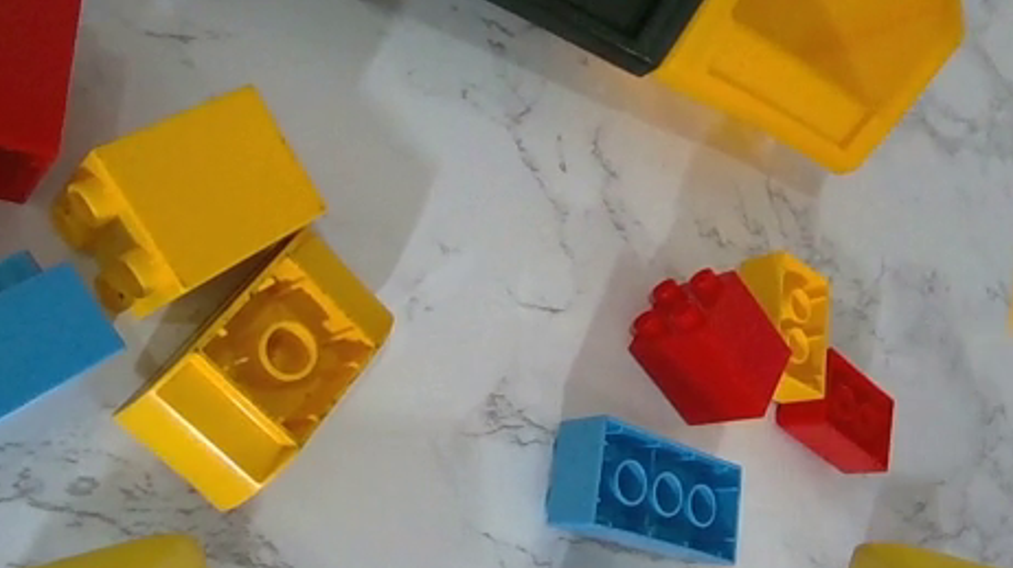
Q: the yellow brick at pixel (194, 194) how wide
Give it in inches. Leave out the unit.
A: 1.2
Q: Please, the length of the yellow brick at pixel (194, 194) (inches)? Leave out the unit.
A: 1.8
